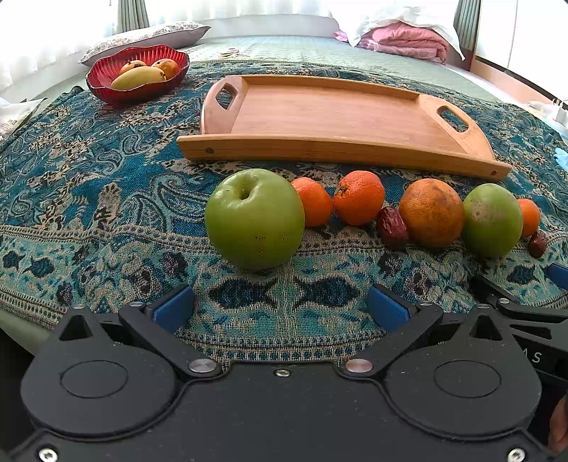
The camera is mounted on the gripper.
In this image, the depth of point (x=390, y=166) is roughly 242 millimeters.
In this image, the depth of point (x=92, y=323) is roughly 68 millimeters.
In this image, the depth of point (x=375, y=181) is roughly 174 millimeters.
